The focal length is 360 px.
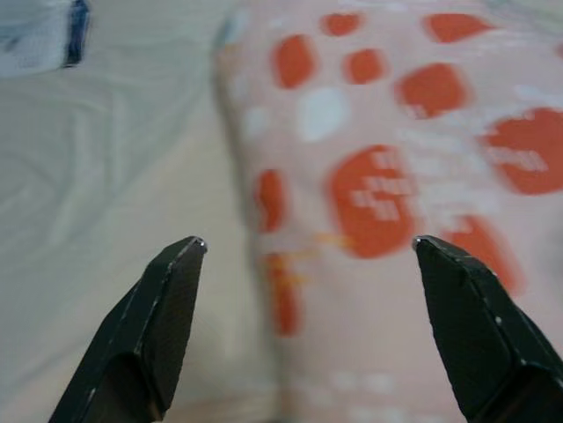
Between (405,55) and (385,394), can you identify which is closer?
(385,394)

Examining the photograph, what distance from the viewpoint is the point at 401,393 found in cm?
22.1

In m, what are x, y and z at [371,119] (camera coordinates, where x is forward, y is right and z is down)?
(0.305, 0.072, -0.077)

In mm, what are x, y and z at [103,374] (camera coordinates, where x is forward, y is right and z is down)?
(62, -32, 28)

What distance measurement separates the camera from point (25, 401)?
390 millimetres

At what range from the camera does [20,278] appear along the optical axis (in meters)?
0.47

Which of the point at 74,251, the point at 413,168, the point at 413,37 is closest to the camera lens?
the point at 413,168

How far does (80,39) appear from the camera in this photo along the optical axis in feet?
2.40

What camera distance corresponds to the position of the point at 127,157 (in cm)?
54.0

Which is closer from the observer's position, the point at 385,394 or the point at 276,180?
the point at 385,394

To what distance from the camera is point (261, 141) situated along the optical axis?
0.35m

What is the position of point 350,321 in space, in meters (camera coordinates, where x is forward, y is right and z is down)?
(0.247, 0.044, 0.076)

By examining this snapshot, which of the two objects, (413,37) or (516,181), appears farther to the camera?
(413,37)

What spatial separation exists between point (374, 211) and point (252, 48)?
0.25 meters

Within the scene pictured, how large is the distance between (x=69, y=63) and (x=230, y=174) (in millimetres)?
486

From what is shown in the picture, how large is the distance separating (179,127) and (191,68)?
141mm

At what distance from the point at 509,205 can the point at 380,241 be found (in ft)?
0.29

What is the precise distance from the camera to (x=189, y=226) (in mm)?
456

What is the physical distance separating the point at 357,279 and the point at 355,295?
0.44 inches

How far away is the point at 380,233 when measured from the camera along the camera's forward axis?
26.1 cm

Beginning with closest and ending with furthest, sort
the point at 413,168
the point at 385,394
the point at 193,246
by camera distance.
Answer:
the point at 193,246 < the point at 385,394 < the point at 413,168

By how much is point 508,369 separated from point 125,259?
1.503ft

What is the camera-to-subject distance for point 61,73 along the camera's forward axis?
0.69 metres
